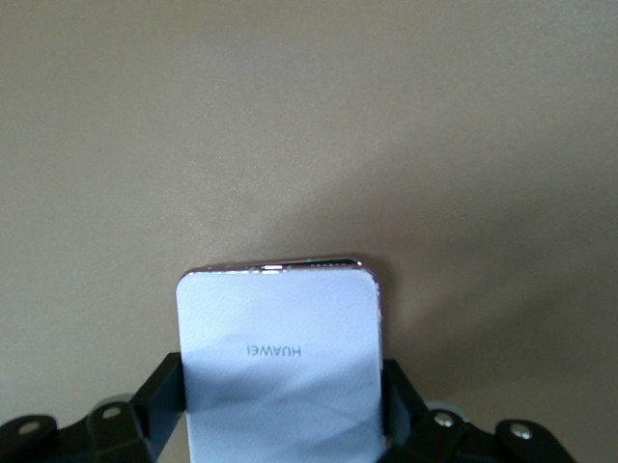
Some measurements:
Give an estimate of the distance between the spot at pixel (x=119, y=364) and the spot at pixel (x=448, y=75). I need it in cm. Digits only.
18.1
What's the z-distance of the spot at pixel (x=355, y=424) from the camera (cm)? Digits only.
13.9
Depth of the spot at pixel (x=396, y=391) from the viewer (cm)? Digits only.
12.4
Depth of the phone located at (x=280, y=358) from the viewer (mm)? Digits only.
144
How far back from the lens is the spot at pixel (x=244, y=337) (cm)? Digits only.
14.6
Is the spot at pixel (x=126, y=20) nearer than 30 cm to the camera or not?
yes
